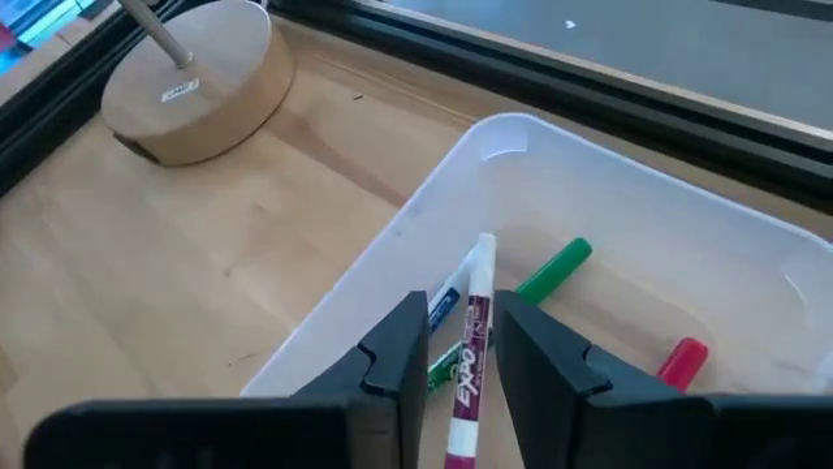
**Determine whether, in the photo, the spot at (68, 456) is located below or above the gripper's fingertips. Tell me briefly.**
In the photo, the spot at (68, 456) is below the gripper's fingertips.

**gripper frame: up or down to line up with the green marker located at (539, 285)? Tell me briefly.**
The gripper should go down.

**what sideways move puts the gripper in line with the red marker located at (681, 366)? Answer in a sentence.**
The lateral move that lines the hand up with the red marker located at (681, 366) is 0.087 meters to the right.

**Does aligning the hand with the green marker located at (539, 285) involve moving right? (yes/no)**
Yes

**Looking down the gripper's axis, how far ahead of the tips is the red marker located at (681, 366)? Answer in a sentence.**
The forward distance from the fingertips along the tool axis to the red marker located at (681, 366) is 0.035 meters.

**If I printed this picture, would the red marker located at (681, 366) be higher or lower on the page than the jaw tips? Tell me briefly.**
The red marker located at (681, 366) is lower in the picture.

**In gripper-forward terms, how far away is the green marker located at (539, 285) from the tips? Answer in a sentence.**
Along where the gripper points, the separation between its tips and the green marker located at (539, 285) is 0.066 meters.

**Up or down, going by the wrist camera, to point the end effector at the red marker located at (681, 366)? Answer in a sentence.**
Per the wrist feed, pointing the jaws at the red marker located at (681, 366) needs a move down.

